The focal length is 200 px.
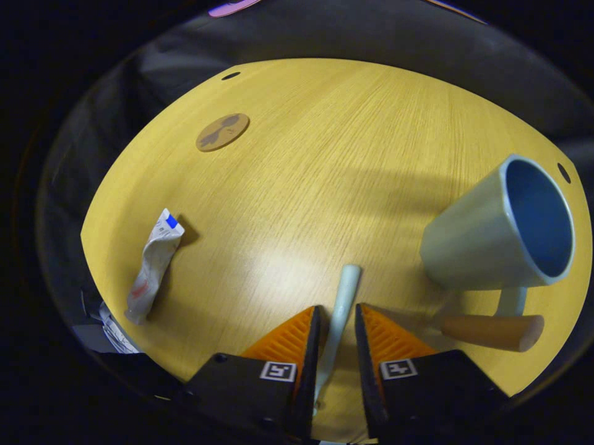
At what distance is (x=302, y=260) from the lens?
160 mm

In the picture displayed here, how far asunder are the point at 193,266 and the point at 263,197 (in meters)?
0.11

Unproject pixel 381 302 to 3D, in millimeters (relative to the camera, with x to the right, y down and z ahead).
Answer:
(64, 72, 133)

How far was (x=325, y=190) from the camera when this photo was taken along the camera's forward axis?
7.06 inches

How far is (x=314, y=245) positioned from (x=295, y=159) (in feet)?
0.34

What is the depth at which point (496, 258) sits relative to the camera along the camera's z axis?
5.3 centimetres

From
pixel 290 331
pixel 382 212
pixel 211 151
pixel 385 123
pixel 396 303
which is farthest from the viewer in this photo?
pixel 211 151

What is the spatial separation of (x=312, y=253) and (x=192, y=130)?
1.012 ft

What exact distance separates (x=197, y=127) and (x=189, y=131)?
0.71 inches

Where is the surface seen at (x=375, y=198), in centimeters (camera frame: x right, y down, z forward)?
(7.0, -2.5, 16.6)

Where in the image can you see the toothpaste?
[155, 266]

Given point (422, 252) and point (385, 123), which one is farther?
point (385, 123)

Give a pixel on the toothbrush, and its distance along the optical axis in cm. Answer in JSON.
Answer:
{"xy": [339, 315], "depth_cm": 13.2}

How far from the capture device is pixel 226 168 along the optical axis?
0.22m

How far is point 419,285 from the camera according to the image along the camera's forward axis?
0.13 meters

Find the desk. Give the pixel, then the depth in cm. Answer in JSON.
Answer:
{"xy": [324, 154], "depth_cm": 19.5}

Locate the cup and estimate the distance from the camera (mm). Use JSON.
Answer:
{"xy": [500, 232], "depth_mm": 49}

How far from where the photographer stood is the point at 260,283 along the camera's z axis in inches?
6.29

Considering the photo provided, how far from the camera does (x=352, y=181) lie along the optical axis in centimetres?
17.7

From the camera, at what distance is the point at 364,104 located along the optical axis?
0.725ft

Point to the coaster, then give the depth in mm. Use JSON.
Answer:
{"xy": [223, 132], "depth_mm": 243}

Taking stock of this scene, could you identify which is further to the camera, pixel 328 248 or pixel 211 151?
pixel 211 151
